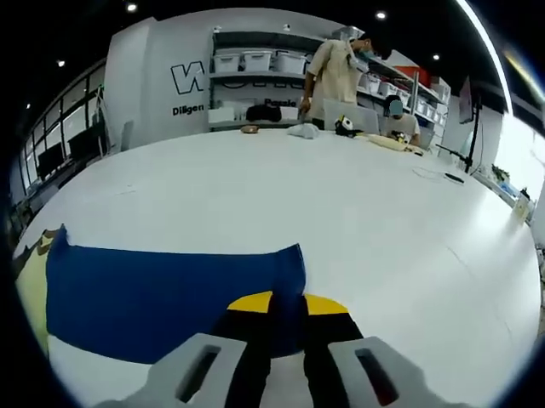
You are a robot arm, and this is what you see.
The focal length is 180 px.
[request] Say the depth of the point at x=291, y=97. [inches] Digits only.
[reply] 84.3
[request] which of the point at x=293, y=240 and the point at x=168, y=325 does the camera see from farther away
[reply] point at x=293, y=240
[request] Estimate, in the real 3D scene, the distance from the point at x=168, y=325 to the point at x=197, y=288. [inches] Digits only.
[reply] 1.6
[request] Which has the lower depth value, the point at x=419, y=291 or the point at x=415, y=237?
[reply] point at x=419, y=291
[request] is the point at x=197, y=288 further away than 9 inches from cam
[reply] No
